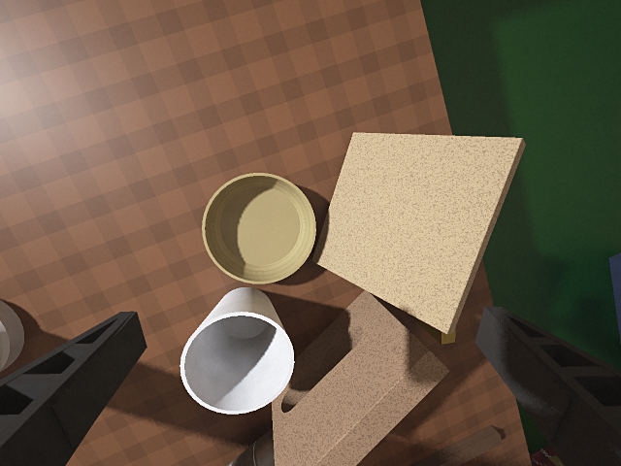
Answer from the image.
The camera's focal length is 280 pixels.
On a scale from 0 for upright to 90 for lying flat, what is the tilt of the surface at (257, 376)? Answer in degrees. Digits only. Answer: 8
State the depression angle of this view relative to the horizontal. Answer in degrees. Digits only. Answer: 77
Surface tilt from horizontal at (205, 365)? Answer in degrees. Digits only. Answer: 82
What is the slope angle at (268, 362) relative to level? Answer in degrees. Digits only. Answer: 82
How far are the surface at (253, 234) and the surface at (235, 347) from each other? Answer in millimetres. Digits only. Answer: 122
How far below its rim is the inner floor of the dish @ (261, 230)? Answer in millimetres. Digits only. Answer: 25
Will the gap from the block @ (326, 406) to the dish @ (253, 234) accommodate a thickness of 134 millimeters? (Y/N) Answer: N
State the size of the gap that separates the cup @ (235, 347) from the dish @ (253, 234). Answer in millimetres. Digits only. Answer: 10
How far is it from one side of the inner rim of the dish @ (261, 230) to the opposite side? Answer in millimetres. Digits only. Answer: 105
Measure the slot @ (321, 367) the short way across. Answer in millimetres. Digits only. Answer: 28
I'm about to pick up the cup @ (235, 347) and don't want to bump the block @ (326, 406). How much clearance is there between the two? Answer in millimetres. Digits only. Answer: 39
